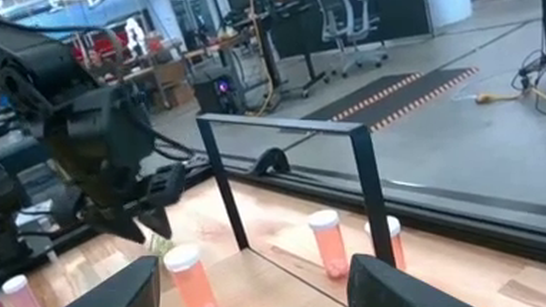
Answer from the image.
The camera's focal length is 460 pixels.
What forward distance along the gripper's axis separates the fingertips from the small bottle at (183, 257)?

About 22.8 cm.

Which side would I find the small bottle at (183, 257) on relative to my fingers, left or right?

It's left for the small bottle at (183, 257).

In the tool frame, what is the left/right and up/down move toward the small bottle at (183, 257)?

The gripper should go 3.3 cm to the left and 11.8 cm down.

